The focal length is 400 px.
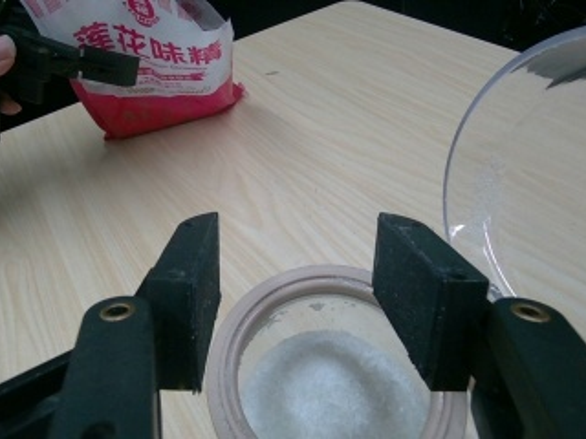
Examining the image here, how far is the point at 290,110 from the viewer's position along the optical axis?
39.6 centimetres

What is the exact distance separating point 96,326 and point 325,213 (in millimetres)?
245

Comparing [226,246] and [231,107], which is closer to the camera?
[226,246]

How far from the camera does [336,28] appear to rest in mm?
523

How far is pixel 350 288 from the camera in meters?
0.147

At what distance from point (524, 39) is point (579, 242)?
156.2cm

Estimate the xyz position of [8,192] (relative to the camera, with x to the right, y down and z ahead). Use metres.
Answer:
(-0.253, -0.024, 0.334)

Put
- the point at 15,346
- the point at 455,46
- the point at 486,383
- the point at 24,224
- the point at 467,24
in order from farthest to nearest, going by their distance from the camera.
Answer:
the point at 467,24, the point at 455,46, the point at 24,224, the point at 15,346, the point at 486,383

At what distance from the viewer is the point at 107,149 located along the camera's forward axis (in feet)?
1.217

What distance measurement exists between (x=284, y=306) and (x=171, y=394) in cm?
10.7

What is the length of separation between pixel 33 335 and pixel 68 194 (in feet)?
0.439

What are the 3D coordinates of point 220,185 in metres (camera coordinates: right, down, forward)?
(-0.060, -0.028, 0.326)

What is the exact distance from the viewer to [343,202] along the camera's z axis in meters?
0.306

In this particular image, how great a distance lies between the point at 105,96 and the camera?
0.328 metres

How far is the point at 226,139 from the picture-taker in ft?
1.210

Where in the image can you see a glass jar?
(242, 321)

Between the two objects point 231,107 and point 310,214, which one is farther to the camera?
point 231,107

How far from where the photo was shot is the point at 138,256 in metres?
0.278
